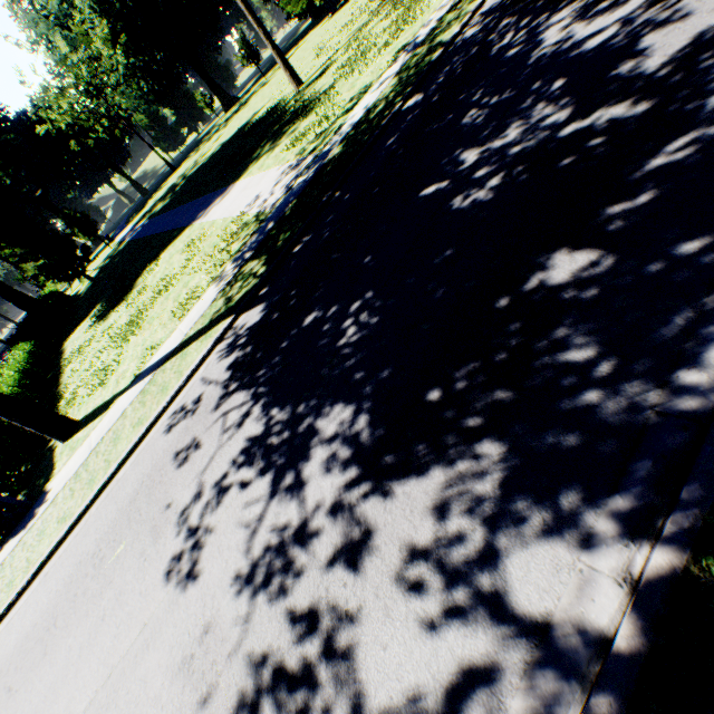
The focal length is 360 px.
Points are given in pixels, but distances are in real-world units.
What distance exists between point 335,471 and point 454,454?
1.58 metres

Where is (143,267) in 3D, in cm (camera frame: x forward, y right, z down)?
(2328, -1393, -586)

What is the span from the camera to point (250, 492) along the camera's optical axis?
17.2 ft

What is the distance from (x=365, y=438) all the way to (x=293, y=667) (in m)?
2.36

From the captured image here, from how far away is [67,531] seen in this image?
26.3 ft

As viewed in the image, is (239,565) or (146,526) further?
(146,526)

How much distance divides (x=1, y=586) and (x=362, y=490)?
10.2 meters

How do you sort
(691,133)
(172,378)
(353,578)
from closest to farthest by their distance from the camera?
(353,578) → (691,133) → (172,378)

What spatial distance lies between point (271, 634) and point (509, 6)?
15135 millimetres

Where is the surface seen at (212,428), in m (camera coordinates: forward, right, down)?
(6.88, -2.79, 1.39)

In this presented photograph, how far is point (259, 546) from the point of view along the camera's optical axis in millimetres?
4586

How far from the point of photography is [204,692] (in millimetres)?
3902

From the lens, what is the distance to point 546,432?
332 cm

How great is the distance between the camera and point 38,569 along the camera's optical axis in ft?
25.8

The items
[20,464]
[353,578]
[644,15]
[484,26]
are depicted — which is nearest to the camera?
[353,578]

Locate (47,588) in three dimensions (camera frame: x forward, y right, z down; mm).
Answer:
(7289, -6321, 4727)

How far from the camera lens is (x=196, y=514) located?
5695 mm

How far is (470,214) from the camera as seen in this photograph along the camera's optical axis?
19.0 feet

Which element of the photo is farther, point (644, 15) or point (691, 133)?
point (644, 15)

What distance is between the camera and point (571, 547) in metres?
2.76

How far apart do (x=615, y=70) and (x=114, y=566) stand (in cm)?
1171

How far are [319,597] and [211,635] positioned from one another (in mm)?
1662

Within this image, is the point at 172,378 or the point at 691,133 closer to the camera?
the point at 691,133
